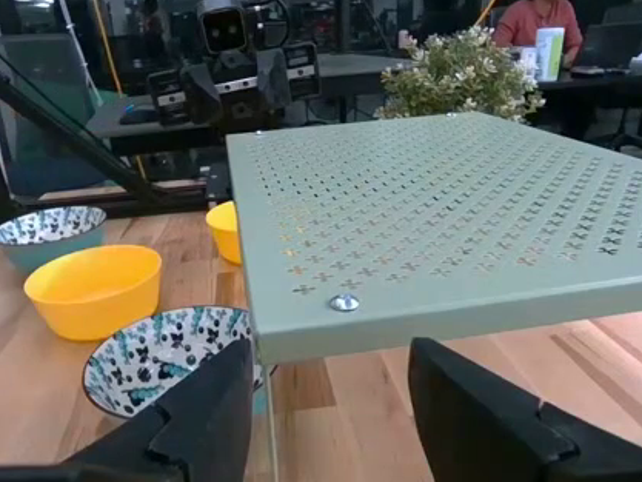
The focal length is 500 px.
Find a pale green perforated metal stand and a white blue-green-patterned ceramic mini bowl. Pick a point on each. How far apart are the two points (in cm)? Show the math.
Pale green perforated metal stand: pixel (487, 227), depth ≈ 20.8 cm
White blue-green-patterned ceramic mini bowl: pixel (45, 227), depth ≈ 60.0 cm
Offset in the image plane ≈ 37.8 cm
Depth offset = 60.0 − 20.8 = 39.2 cm
Total distance = √(offset in the image plane² + depth offset²) = √(37.8² + 39.2²) = 54.5 cm
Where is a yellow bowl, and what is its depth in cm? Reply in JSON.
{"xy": [224, 224], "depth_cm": 57.3}
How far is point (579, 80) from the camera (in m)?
2.223
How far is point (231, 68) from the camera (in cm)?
53.2
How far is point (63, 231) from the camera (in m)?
0.606
